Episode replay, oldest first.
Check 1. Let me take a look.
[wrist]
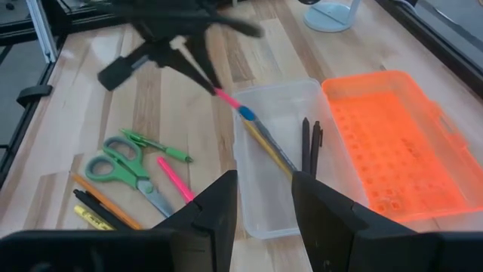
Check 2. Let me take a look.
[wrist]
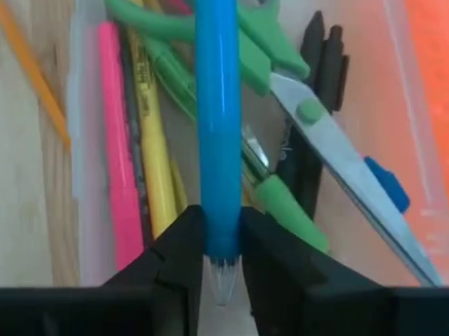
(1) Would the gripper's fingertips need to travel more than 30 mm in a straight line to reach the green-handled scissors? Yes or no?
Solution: Yes.
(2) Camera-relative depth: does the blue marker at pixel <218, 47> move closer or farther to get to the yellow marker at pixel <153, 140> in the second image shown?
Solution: Farther.
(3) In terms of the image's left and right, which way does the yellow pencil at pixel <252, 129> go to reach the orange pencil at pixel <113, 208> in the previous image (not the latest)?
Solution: Left.
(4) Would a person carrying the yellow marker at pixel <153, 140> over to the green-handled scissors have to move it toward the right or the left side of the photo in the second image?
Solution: Right.
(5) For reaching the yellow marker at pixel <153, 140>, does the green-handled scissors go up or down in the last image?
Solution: Down.
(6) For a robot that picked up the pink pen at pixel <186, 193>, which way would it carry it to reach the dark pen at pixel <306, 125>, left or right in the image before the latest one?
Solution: Right.
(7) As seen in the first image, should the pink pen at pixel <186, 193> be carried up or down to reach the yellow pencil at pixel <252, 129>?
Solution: Up.
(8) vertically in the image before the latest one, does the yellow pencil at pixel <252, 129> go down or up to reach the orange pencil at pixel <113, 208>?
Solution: Down.
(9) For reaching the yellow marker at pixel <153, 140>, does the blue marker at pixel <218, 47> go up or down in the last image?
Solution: Down.
